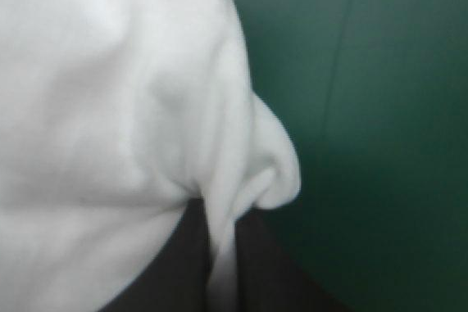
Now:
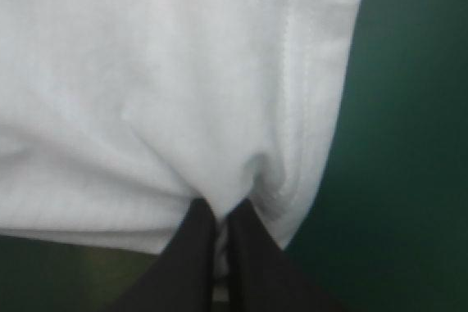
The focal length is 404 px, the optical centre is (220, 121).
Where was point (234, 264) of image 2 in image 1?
on the gripper
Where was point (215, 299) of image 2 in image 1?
on the gripper
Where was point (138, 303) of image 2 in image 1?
on the gripper
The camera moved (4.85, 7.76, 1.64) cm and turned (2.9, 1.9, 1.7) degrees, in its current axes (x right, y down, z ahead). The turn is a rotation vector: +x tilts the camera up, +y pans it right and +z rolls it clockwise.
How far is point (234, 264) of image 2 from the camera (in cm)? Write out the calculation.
In image 1: it moves with the camera, so can't triangulate
Depth ~ 9.4 cm
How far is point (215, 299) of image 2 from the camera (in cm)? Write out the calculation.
In image 1: it moves with the camera, so can't triangulate
Depth ~ 11.6 cm
